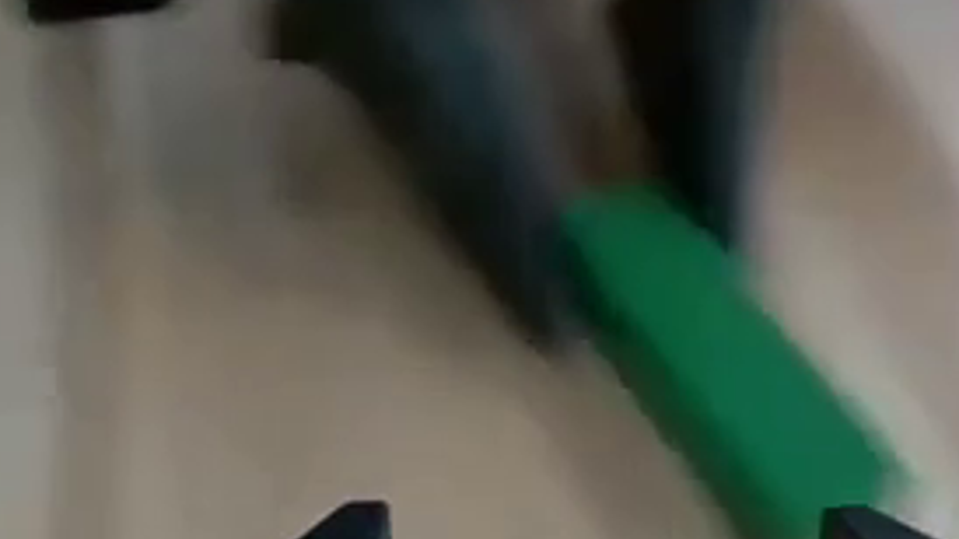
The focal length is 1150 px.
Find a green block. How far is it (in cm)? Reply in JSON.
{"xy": [764, 428], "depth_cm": 18.2}
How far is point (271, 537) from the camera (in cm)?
17.4
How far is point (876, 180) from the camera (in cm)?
24.9
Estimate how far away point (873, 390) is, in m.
0.210
